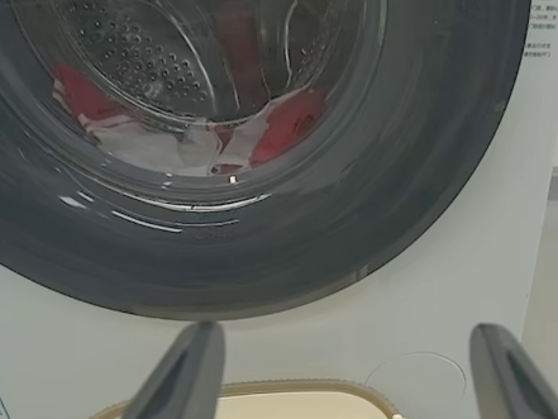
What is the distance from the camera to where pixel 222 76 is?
0.50m

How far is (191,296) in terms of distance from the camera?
46.8 cm

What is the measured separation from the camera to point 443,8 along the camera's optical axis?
15.07 inches

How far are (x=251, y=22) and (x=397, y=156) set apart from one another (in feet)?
0.50

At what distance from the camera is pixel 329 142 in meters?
0.47

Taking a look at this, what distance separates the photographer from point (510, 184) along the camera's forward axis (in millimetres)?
461

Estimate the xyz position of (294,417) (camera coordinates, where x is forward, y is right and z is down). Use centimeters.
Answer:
(51.7, 1.4, 17.6)

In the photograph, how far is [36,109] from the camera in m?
0.46

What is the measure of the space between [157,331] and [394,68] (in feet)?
0.94

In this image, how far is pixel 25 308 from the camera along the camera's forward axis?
51.9 cm

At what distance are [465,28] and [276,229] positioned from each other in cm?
18.9

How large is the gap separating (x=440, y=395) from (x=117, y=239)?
327mm

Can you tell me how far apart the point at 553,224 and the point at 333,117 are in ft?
2.22

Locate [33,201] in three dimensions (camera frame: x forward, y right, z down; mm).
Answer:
(446, -165, -4)

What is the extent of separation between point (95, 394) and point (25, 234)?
0.18 metres

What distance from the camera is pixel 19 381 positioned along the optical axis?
0.56 meters

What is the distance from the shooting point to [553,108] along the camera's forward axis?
16.98 inches

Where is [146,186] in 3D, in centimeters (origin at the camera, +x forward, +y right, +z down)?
(47.5, -9.6, -1.6)
